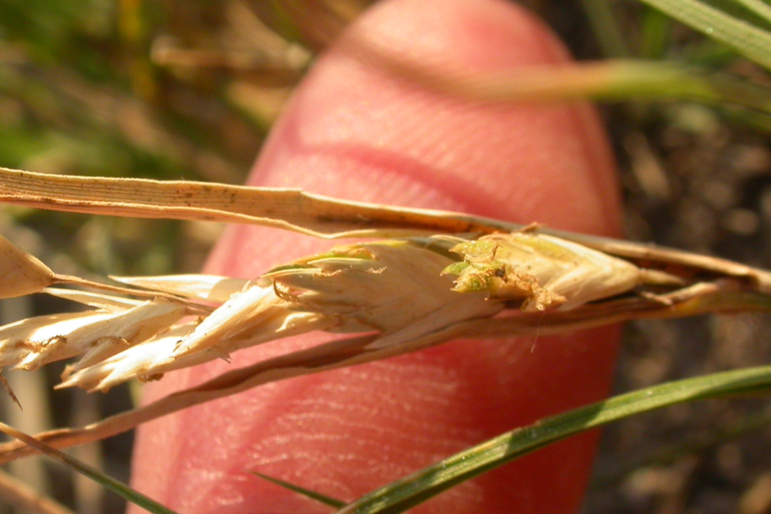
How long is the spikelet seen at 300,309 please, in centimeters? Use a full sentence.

The maximum extent of the spikelet seen at 300,309 is roughly 1.8 cm.

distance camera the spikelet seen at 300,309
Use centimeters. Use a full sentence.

Seen from the camera, the spikelet seen at 300,309 lies at a depth of 4.6 cm.

